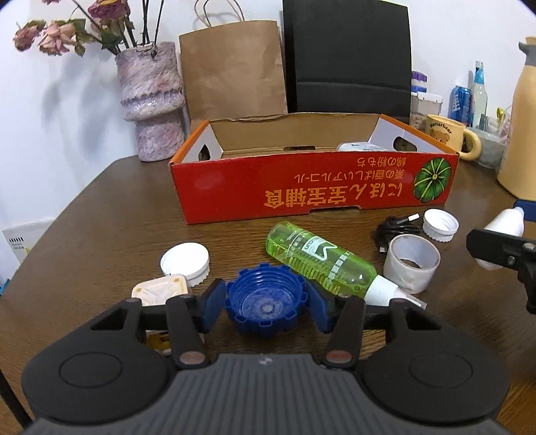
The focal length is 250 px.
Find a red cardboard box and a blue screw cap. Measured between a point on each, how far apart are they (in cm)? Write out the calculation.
Red cardboard box: pixel (278, 165), depth ≈ 23.0 cm
Blue screw cap: pixel (265, 302), depth ≈ 15.3 cm
Difference across the image ≈ 10.5 cm
Depth difference = 23.0 - 15.3 = 7.7 cm
Total distance = sqrt(difference across the image^2 + depth difference^2) = sqrt(10.5^2 + 7.7^2) = 13.0 cm
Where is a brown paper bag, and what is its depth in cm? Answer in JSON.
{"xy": [231, 64], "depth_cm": 42.2}
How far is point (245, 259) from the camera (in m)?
0.217
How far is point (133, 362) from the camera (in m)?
0.051
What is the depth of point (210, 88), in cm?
44.9
